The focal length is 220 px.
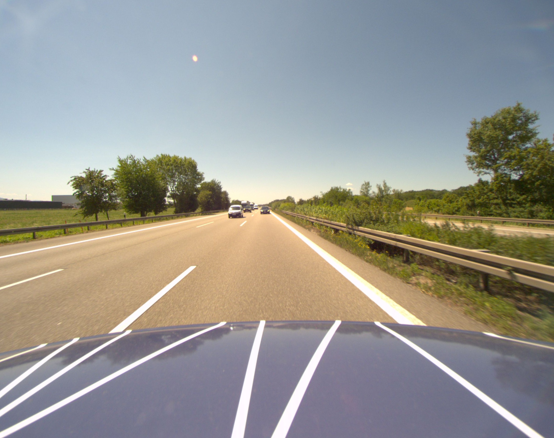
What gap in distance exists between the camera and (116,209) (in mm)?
26408

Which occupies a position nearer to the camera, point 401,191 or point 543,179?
point 543,179

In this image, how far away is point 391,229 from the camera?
769 cm

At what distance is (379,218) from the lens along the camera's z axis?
7.74 meters

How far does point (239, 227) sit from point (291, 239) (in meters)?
7.16

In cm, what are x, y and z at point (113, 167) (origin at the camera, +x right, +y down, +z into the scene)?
(-2475, -767, 3162)

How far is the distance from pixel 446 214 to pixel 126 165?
4708 cm

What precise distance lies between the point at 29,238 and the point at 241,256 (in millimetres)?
16100

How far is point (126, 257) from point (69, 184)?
2592 cm

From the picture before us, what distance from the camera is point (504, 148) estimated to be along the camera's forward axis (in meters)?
24.3

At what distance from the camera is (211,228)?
17.3 metres

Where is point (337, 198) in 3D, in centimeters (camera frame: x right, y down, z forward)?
(2060, -703, 7860)

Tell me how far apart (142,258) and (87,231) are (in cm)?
1353

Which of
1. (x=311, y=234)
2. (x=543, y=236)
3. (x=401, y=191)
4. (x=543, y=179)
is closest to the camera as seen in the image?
(x=311, y=234)

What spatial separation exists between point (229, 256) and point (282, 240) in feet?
11.9

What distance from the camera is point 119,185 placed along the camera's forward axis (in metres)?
29.7

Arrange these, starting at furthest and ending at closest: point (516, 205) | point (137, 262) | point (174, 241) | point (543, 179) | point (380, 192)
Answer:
point (380, 192) > point (516, 205) > point (543, 179) > point (174, 241) > point (137, 262)

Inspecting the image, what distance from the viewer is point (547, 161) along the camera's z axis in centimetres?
2109

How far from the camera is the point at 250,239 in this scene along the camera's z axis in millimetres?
11154

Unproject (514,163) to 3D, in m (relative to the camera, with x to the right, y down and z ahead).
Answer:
(22.43, -5.29, 22.52)

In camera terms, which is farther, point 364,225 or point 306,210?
point 306,210

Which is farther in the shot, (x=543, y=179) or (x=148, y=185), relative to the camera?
(x=148, y=185)

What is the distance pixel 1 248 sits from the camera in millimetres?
9843
